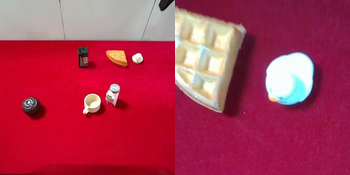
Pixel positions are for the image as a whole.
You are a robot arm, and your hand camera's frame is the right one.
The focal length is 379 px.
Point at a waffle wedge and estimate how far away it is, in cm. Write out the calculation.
Pixel: (197, 52)
Edge pixels: (180, 89), (202, 15)
Apparent size = √((202 − 180)² + (89 − 15)²) = 77 px
Real size ≈ 7.2 cm
Depth = focal length × real size ÷ apparent size = 379 × 7.2 ÷ 77 = 35.4 cm
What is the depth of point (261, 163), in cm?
38.6
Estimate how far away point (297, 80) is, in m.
0.356
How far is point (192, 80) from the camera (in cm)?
35.0
